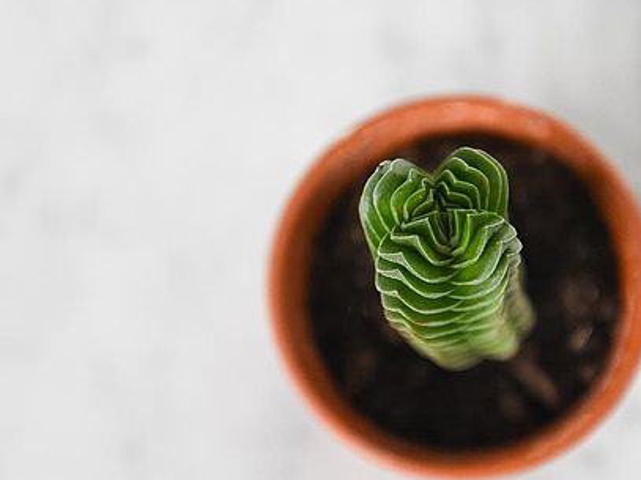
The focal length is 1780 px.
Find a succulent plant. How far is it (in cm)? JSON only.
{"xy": [448, 257], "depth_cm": 25.7}
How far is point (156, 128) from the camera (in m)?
0.342
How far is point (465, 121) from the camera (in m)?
0.310
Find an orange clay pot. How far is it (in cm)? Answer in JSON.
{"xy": [361, 164], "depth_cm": 30.8}
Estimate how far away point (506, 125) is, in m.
0.309
